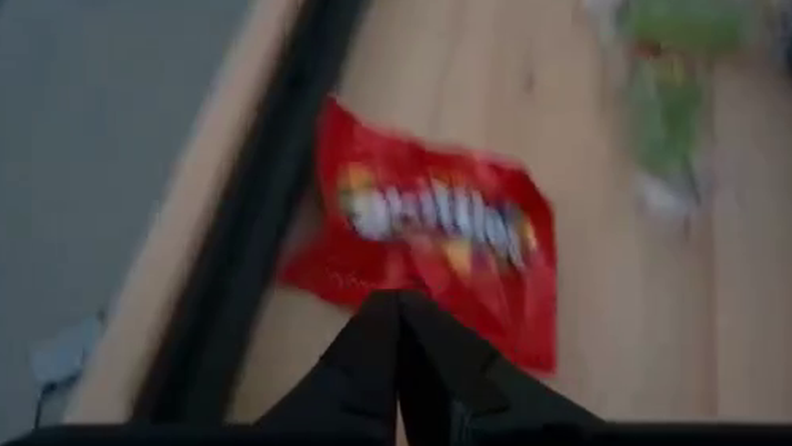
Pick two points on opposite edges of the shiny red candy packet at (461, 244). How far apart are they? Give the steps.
Actual span ≈ 6.8 cm
Edge pixels: (320, 197), (554, 276)
Span in the image = √((554 - 320)² + (276 - 197)²) = 247 px
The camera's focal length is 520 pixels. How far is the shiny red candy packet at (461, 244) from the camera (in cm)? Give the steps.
Distance from the camera = focal length × actual span / span in the image = 520 × 6.8 / 247 = 14.3 cm
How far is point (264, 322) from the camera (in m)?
0.15
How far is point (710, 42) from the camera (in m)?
0.18
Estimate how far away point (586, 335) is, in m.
0.15
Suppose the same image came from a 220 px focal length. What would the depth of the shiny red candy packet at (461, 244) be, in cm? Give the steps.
Distance from the camera = focal length × actual span / span in the image = 220 × 6.8 / 247 = 6.1 cm
